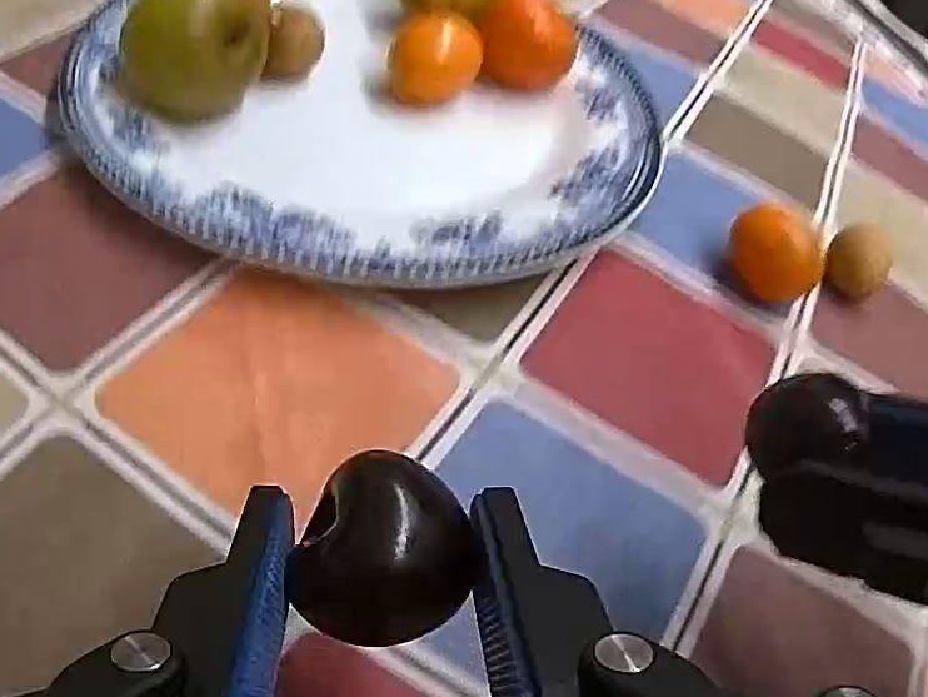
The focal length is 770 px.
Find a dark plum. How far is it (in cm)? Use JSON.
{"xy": [383, 564], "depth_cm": 10.8}
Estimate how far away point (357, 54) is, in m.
0.28
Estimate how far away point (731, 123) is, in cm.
30.9
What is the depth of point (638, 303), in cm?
22.3
